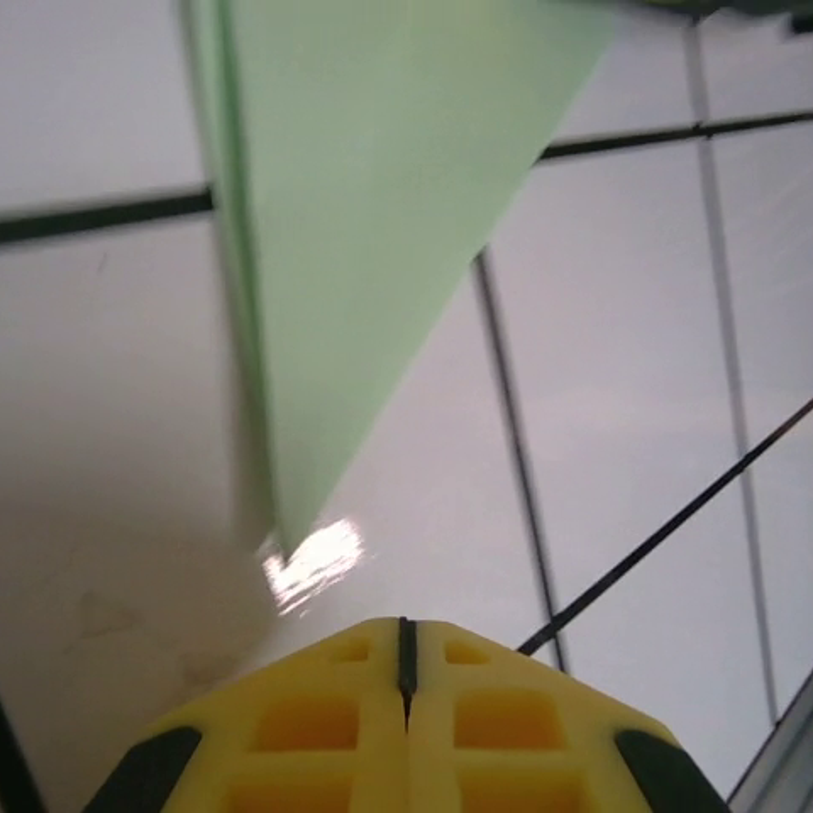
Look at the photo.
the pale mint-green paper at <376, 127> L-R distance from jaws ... Left by 0.005 meters.
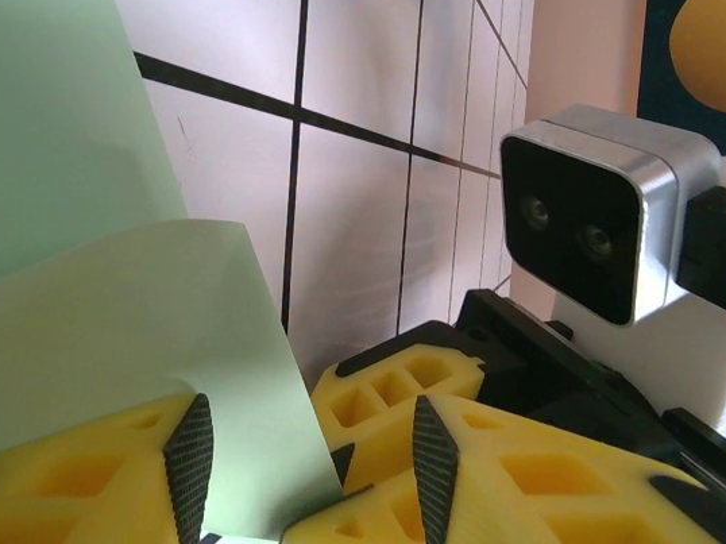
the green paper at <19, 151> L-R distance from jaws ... Left by 0.040 meters.
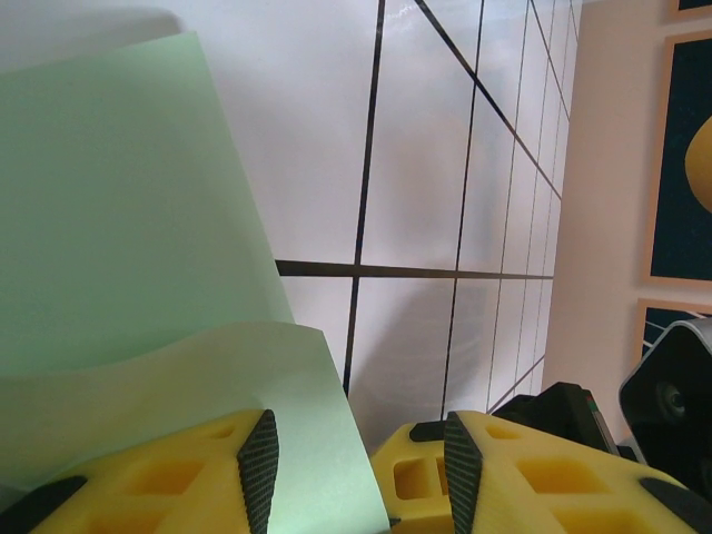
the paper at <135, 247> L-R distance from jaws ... Left by 0.039 meters.
